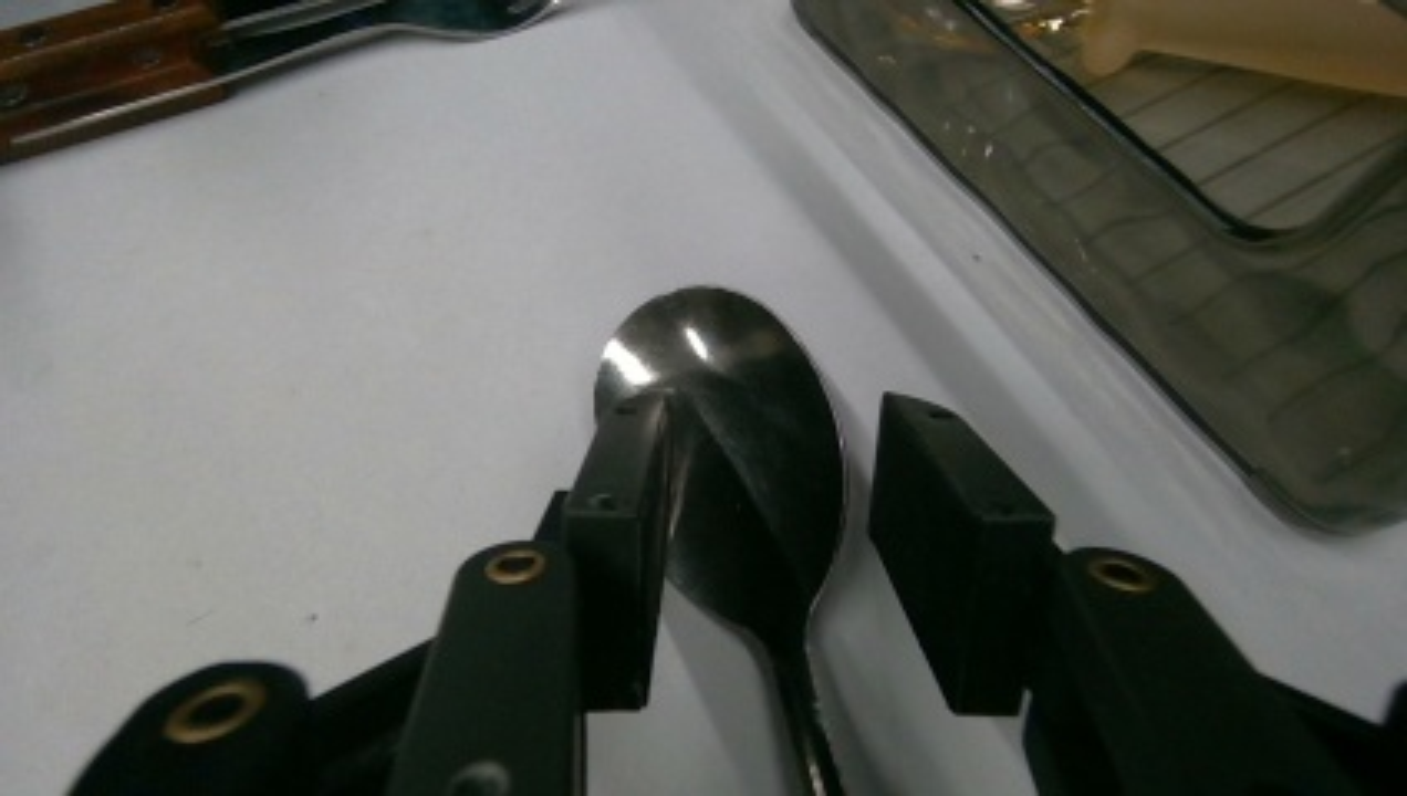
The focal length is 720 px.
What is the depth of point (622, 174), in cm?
14.4
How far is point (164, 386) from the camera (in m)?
0.127
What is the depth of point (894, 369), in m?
0.121
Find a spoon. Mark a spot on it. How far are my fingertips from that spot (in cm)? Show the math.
Where the fingertips would meet: pixel (760, 440), depth ≈ 11.2 cm
Spoon: pixel (701, 346), depth ≈ 9.9 cm
Ahead = object depth - fingertip depth = 9.9 - 11.2 = -1.3 cm
Right of the fingertips ≈ -0.9 cm
Down from the fingertips ≈ -1.4 cm
Straight-line distance = √(ahead² + right² + down²) = √((-1.3)² + (-0.9)² + (-1.4)²) = 2.1 cm
